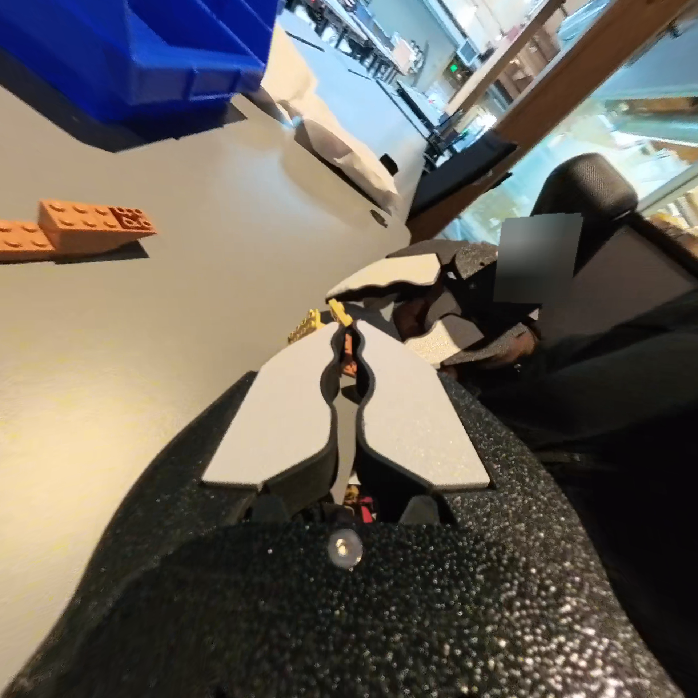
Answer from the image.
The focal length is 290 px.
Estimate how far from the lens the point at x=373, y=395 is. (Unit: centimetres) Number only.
8.5

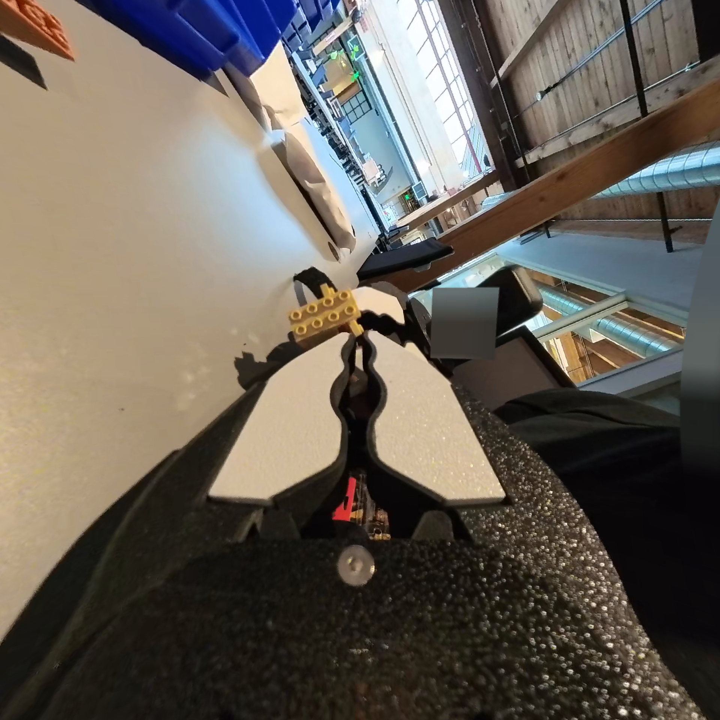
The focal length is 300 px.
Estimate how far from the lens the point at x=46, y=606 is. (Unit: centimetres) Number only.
6.3

